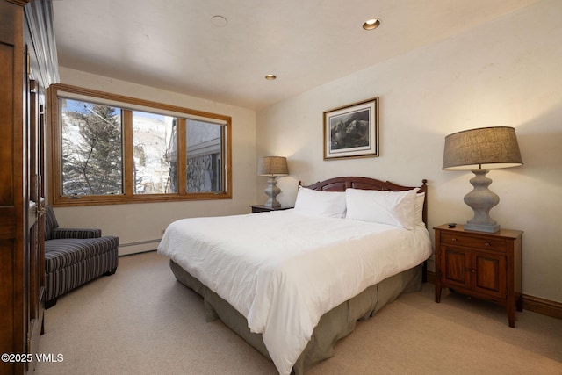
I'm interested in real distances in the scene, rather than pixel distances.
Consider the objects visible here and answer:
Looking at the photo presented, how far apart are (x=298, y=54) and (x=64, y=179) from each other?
3.46m

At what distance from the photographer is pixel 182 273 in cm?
256

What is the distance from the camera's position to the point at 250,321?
1321mm

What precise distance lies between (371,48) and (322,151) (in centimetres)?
151

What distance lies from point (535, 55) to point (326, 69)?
2007mm

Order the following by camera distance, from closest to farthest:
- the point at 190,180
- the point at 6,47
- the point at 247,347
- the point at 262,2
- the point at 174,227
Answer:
the point at 6,47
the point at 247,347
the point at 262,2
the point at 174,227
the point at 190,180

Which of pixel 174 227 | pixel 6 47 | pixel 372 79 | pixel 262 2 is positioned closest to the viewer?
pixel 6 47

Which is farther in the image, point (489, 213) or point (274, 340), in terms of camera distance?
point (489, 213)

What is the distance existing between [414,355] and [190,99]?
14.6 feet

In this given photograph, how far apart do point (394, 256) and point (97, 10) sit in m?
3.29

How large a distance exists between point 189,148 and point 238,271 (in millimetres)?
3371

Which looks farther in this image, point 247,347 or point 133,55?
point 133,55

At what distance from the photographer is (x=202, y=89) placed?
3.92 metres

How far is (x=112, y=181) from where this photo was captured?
3.68m

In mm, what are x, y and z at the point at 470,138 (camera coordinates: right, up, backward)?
(1565, 407, -2031)

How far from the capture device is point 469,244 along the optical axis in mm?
2084

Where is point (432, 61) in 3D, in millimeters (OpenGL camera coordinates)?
(1643, 1371, -2664)

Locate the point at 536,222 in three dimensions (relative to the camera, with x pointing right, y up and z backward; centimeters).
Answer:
(218, -30, -209)

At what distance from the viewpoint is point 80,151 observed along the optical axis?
11.2 ft

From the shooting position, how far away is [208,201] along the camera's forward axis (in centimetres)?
455

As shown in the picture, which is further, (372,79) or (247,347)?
(372,79)

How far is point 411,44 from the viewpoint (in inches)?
106

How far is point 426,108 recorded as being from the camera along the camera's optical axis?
2.73m
